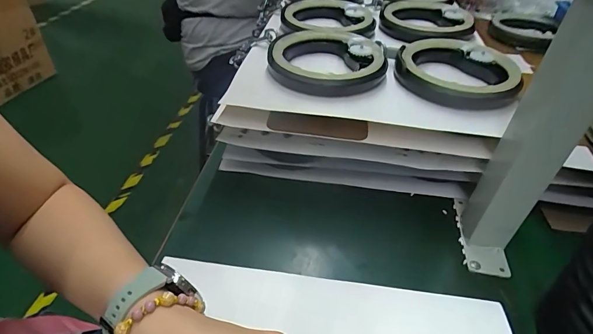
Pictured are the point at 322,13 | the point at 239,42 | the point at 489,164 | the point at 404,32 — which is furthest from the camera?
the point at 239,42

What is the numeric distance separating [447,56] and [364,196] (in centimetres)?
19.1

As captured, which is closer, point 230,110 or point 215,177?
point 230,110

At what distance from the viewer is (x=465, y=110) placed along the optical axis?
1.194ft

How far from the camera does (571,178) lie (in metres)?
0.388

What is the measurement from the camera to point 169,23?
1128 mm

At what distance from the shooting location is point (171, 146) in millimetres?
1812

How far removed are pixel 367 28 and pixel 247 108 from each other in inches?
9.02

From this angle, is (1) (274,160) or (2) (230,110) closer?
(2) (230,110)

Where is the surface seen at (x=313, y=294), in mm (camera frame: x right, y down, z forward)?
(15, 111, 318)

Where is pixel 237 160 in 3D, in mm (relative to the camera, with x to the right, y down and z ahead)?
(-68, -8, 421)

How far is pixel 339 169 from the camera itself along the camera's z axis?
40.8 cm

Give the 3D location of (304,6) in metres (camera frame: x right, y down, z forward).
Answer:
(0.012, -0.241, 0.546)

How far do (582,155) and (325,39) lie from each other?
1.049 feet

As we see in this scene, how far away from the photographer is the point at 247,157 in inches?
16.46

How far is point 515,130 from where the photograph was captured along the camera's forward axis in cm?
31.7

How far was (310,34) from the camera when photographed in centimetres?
45.7

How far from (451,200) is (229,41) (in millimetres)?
810

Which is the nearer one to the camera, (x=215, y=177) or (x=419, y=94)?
(x=419, y=94)

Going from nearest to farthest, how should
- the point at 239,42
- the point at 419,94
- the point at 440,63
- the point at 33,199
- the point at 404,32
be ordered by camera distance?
the point at 33,199
the point at 419,94
the point at 440,63
the point at 404,32
the point at 239,42

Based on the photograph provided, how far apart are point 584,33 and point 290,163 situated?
0.903 feet

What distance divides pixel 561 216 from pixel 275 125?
33.5 centimetres

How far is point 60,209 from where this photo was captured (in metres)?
0.292
